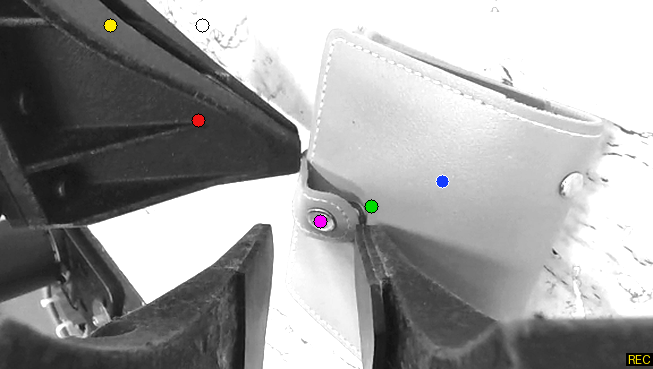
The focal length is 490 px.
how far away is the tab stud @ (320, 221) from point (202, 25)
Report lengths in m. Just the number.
0.111
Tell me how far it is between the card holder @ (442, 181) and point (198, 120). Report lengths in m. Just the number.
0.071
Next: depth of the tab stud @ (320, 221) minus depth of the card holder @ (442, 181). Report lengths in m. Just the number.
0.030
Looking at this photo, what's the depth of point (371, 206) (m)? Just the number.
0.146
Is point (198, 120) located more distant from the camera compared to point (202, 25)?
Nope
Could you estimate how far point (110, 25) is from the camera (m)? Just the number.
0.120
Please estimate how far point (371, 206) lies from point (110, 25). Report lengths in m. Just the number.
0.084
